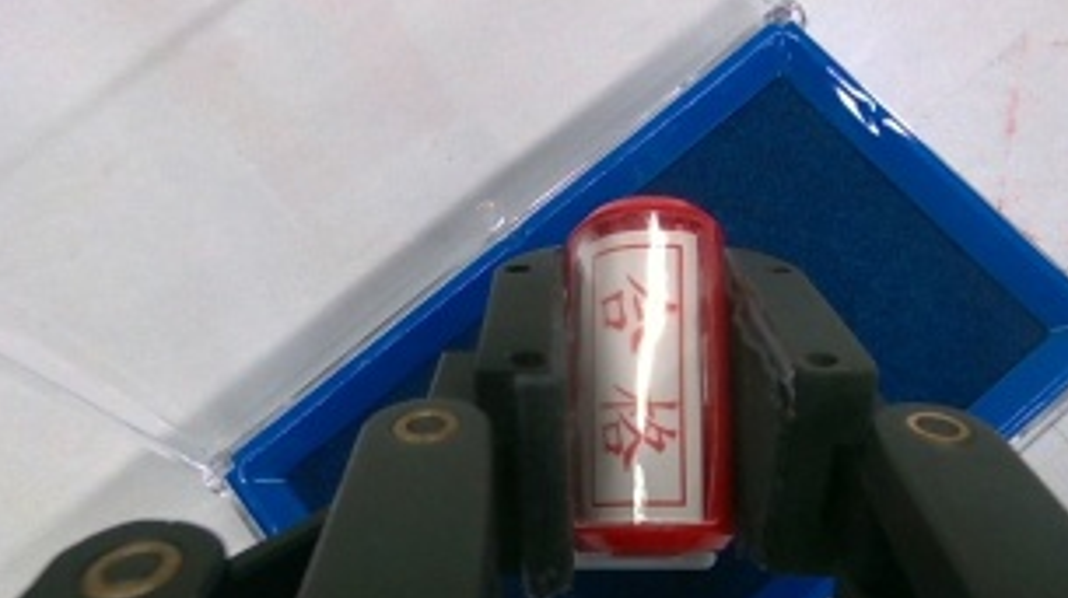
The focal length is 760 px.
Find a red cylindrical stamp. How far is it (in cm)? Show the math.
Pixel: (646, 267)
Edges: (649, 197), (649, 554)
Size in the image = 554 - 197 = 357 px
Actual size ≈ 4.8 cm
Depth = focal length · actual size / size in the image = 760 · 4.8 / 357 = 10.2 cm
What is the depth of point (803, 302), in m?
0.096
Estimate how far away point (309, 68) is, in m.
0.167
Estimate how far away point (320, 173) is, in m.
0.161
